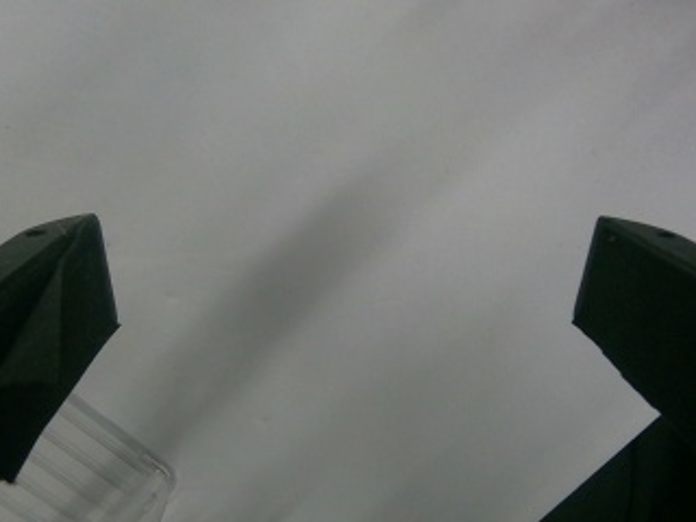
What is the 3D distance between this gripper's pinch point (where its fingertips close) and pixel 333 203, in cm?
5.5

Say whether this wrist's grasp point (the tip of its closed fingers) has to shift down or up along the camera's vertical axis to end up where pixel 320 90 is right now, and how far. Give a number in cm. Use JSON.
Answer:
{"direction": "up", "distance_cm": 5.1}

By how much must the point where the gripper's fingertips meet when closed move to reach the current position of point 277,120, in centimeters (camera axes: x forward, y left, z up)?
(4.5, 2.2, 4.1)

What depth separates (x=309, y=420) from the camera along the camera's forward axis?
0.174 metres

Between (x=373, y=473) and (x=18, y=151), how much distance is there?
0.167 m

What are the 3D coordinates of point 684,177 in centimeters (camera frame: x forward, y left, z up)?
(17.5, -12.1, 3.0)

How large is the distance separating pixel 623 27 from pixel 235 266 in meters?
0.153

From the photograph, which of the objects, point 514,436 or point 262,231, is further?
point 514,436

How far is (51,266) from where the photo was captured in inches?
2.70

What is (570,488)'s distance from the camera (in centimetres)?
19.4

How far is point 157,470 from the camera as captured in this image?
17.0 cm

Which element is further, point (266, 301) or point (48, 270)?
point (266, 301)

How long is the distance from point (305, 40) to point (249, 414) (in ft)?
0.427

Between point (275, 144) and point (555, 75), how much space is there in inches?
3.84

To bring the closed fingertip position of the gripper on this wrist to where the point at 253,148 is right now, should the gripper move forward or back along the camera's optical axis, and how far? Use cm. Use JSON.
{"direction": "forward", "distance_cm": 4.6}

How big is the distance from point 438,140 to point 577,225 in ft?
0.197

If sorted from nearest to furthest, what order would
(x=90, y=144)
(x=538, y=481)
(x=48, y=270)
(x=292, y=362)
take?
(x=48, y=270) → (x=90, y=144) → (x=292, y=362) → (x=538, y=481)

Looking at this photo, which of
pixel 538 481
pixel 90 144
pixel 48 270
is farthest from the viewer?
pixel 538 481

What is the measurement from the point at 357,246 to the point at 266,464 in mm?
88

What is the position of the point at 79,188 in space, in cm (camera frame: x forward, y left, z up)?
(14.8, 8.7, 2.4)

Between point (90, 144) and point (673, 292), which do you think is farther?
point (90, 144)

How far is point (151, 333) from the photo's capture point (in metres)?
0.160

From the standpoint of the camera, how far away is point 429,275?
17.0 cm

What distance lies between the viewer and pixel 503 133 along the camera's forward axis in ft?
0.537

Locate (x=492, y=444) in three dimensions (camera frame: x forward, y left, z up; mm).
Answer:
(186, -56, -71)

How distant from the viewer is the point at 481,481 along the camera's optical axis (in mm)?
188

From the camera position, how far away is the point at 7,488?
0.163 metres
